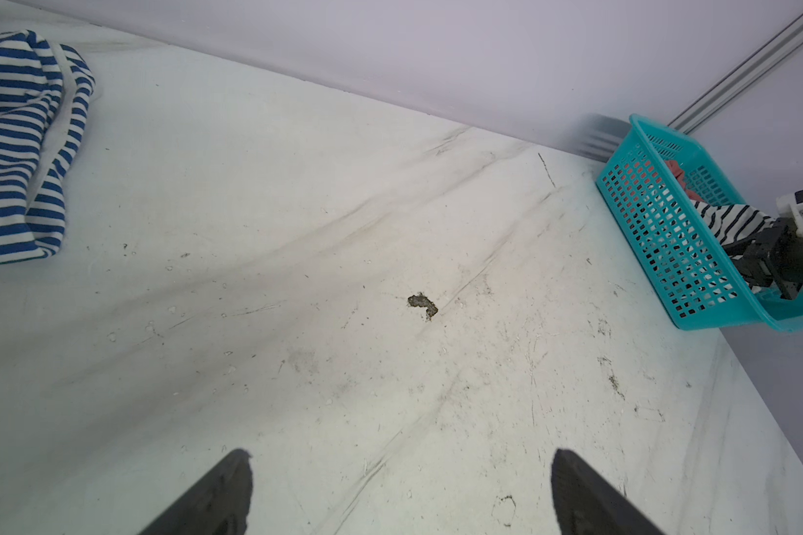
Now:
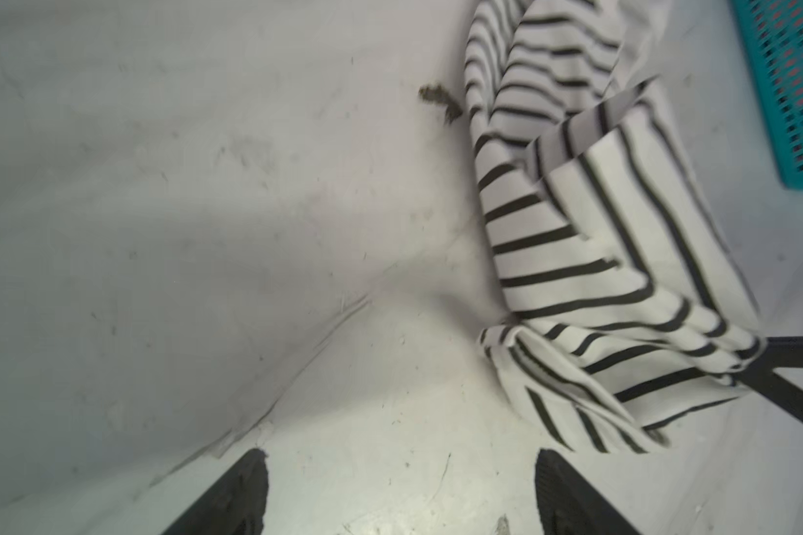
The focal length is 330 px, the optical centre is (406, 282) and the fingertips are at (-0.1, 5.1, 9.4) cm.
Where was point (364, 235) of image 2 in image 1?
[378, 411]
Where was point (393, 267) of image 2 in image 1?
[399, 434]
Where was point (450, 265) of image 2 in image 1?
[439, 426]
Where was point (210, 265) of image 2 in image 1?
[274, 449]
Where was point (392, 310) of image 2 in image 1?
[401, 469]
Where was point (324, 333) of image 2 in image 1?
[353, 495]
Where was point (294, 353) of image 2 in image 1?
[332, 515]
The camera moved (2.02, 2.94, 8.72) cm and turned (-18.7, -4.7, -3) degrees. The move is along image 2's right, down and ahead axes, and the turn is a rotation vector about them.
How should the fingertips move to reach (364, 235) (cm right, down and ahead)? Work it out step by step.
Same point in image 1: (378, 411)
Lens distortion: small, but non-square pixels can throw off triangulation
Depth by eye ~ 17.9 cm
Right of the camera ~ -2.3 cm
Down from the camera ~ -2.4 cm
Offset = (right, down, depth) - fingertips = (-2.3, -2.4, 17.9) - (-0.1, 5.1, 9.4) = (-2.2, -7.5, 8.5) cm
Would the fingertips close on that exact spot? no
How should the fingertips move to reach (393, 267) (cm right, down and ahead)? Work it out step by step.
Same point in image 1: (399, 434)
Lens distortion: small, but non-square pixels can throw off triangulation
Depth by eye ~ 18.3 cm
Right of the camera = (x - centre x) * depth / focal length = (393 - 406) * 18.3 / 330 = -0.7 cm
Down from the camera = (y - centre y) * depth / focal length = (267 - 282) * 18.3 / 330 = -0.8 cm
Offset = (right, down, depth) - fingertips = (-0.7, -0.8, 18.3) - (-0.1, 5.1, 9.4) = (-0.6, -5.9, 8.9) cm
Would the fingertips close on that exact spot? no
